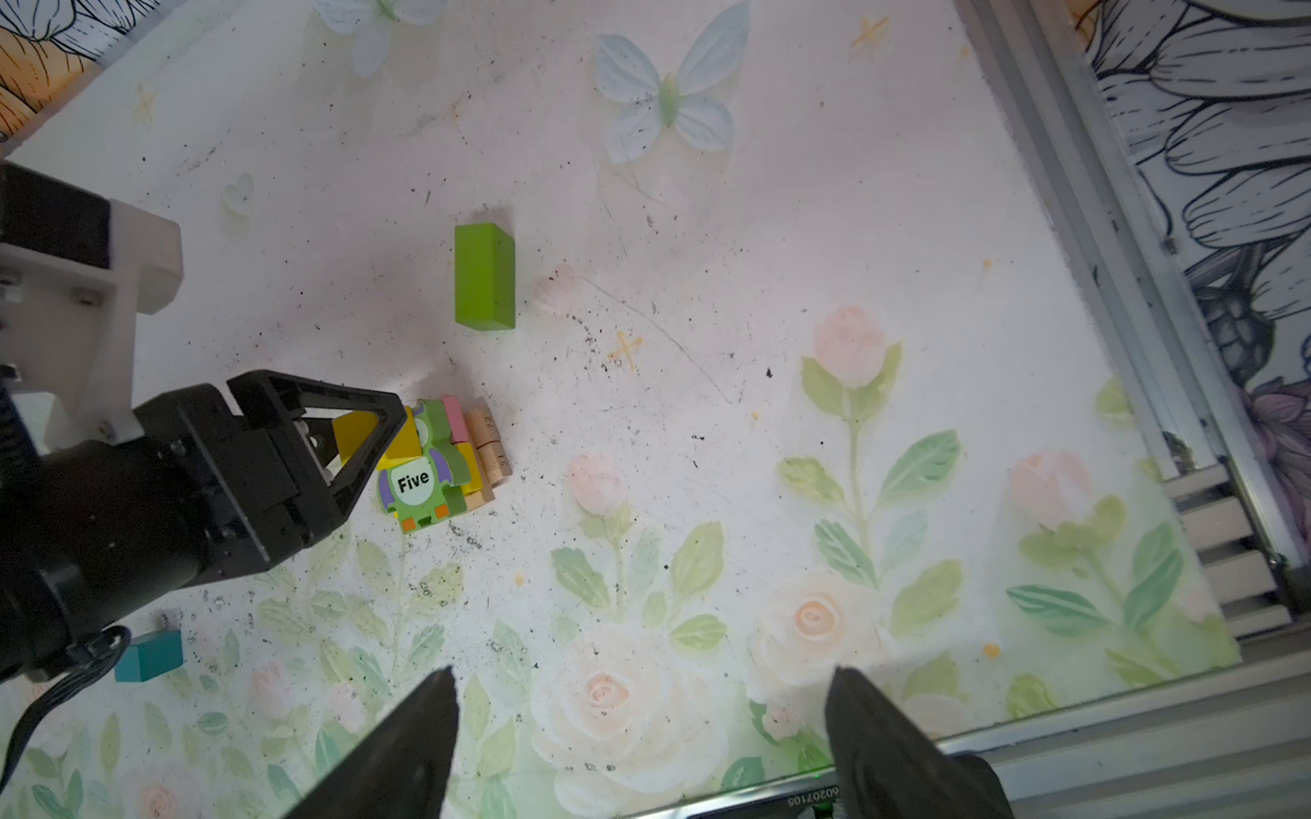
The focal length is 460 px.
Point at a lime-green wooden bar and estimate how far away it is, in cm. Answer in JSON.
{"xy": [486, 278], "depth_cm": 30.3}
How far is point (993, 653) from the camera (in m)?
0.268
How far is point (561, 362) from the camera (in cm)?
32.4
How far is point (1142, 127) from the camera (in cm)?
27.8
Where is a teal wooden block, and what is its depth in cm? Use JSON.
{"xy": [148, 656], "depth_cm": 38.5}
